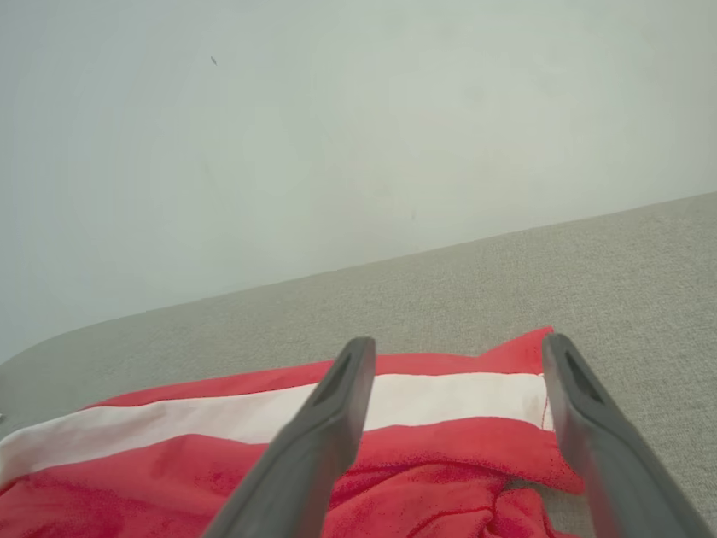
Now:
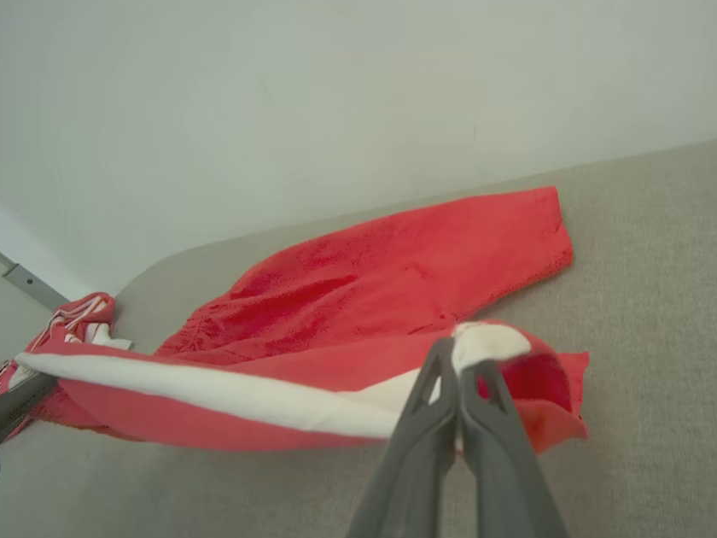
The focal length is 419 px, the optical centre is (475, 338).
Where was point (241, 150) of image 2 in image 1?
[164, 225]
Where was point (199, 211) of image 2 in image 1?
[100, 290]
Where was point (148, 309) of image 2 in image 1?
[27, 381]
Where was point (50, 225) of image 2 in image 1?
out of view
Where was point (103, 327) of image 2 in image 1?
out of view
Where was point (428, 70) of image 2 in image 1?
[370, 154]
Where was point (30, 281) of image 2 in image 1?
out of view
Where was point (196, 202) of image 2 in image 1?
[99, 281]
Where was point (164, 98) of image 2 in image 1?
[82, 169]
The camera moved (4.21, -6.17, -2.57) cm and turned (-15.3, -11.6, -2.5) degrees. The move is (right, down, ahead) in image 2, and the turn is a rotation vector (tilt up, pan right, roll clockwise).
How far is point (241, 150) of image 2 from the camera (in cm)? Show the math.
In image 1: (164, 225)
Lens distortion: too large to triangulate
Depth: about 68.2 cm
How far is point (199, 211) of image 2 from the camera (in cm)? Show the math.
In image 1: (100, 290)
Lens distortion: too large to triangulate
Depth: about 79.8 cm
